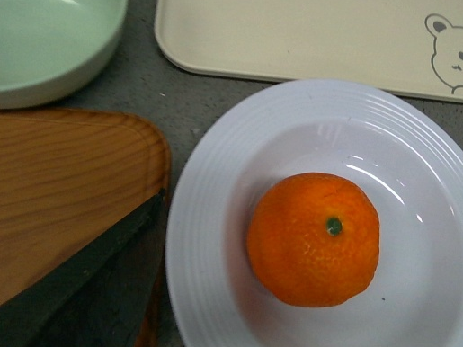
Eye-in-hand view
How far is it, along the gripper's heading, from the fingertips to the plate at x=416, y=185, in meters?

About 0.130 m.

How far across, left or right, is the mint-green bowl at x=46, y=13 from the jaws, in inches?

Left by 6.9 in.

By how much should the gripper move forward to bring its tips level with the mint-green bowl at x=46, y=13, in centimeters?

About 18.6 cm.

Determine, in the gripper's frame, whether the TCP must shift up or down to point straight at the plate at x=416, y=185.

Down.

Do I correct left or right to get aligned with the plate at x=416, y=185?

Right.

